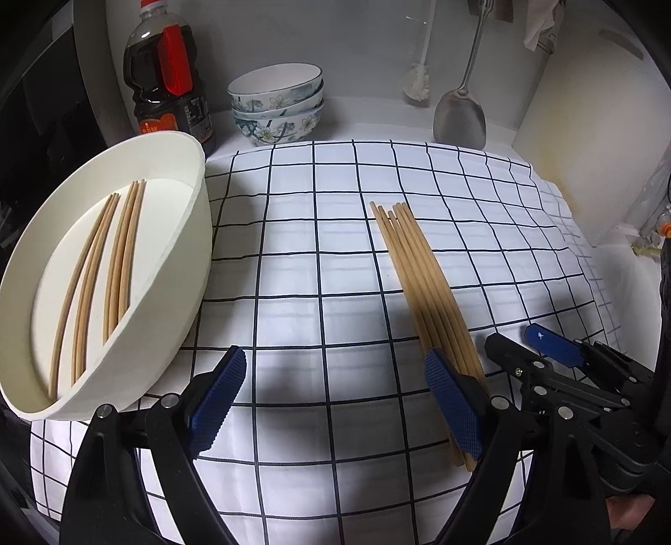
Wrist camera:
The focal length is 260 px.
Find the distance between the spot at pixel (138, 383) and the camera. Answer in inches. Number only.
4.4
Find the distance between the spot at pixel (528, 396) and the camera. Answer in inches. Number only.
3.3
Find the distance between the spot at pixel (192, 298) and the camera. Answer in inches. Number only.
5.8
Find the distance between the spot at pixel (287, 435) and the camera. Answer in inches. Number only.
5.3
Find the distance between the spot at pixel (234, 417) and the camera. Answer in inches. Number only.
5.4
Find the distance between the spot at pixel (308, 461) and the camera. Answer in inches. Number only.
5.0
